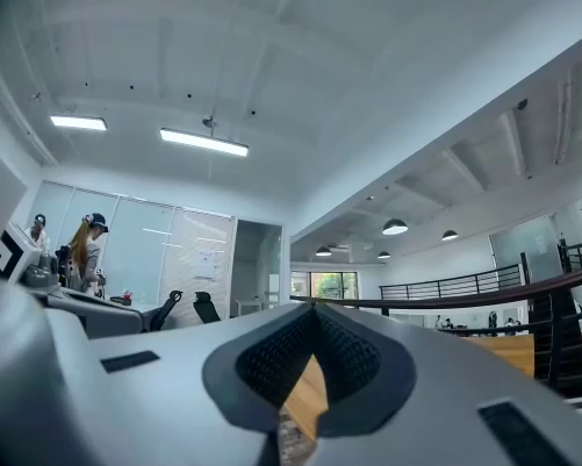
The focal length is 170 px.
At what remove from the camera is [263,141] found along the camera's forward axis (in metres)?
3.23

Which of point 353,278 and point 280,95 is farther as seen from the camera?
point 353,278

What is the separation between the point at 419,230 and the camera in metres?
6.88

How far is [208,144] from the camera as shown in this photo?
85.03 inches

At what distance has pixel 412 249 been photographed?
23.892ft

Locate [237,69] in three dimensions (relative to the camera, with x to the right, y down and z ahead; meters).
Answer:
(-0.888, -2.406, 1.956)

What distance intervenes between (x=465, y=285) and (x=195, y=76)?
10.17 meters

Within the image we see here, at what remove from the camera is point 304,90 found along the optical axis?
7.433 ft

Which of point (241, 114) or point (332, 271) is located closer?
point (241, 114)

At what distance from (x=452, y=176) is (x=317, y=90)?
186.96 inches

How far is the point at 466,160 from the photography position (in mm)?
3118

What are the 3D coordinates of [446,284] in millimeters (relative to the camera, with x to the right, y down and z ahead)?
(6644, 2402, 5733)

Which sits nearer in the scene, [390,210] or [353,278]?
[390,210]

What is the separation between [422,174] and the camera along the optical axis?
393.8 centimetres

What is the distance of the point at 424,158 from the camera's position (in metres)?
1.21

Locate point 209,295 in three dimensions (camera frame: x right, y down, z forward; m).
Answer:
(-1.323, 1.018, 2.695)

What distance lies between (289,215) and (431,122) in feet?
10.30

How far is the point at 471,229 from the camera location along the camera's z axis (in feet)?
15.62

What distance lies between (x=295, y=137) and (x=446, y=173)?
449.6 centimetres

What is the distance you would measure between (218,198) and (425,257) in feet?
28.83

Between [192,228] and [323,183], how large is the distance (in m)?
2.52

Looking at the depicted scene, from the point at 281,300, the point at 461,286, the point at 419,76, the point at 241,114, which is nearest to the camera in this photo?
the point at 419,76

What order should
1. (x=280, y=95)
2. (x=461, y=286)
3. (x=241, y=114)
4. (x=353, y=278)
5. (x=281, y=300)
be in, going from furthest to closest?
(x=353, y=278), (x=461, y=286), (x=281, y=300), (x=241, y=114), (x=280, y=95)
